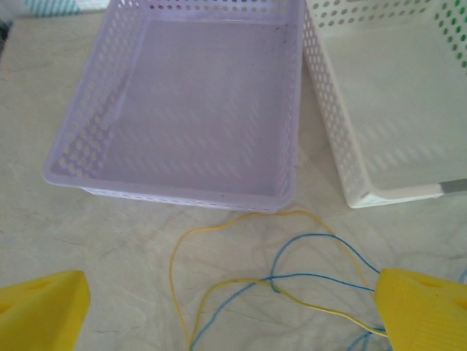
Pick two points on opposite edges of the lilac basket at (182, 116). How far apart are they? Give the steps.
Physical span ~ 25.0 cm
Opposite edges: (74, 96), (298, 106)
Apparent span = sqrt((298 - 74)**2 + (106 - 96)**2) = 224 px
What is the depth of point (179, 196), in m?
0.269
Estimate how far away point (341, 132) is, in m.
0.307
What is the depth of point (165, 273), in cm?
32.4
